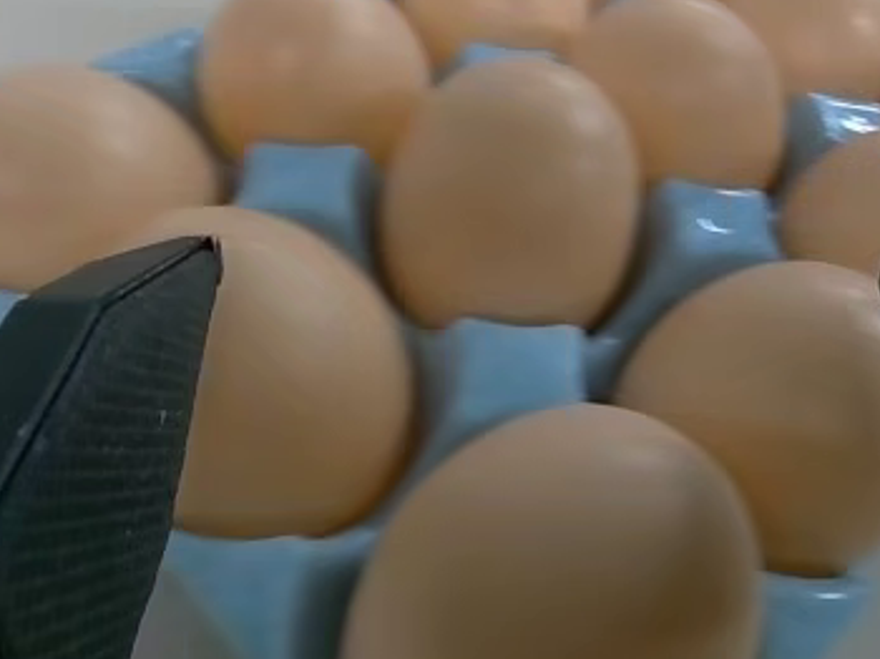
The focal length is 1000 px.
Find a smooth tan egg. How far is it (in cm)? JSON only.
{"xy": [549, 650], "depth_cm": 8.5}
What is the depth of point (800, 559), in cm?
11.1
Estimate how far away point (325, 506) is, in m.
0.11
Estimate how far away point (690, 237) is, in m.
0.15
